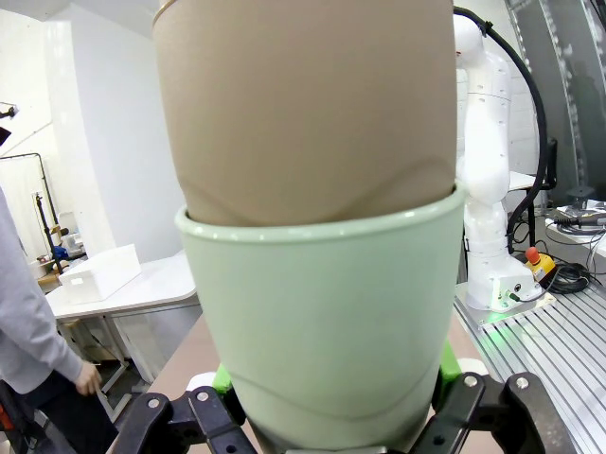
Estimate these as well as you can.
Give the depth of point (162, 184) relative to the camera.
approx. 2.56 m

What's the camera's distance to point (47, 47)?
approx. 1.52 m

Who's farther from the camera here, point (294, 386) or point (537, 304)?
point (537, 304)

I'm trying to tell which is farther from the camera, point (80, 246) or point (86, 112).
point (80, 246)

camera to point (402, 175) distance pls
approx. 0.06 m

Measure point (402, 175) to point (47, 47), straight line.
approx. 2.53 m

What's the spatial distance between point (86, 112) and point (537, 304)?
approx. 2.35 m

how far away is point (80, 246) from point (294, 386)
approx. 2.84 m

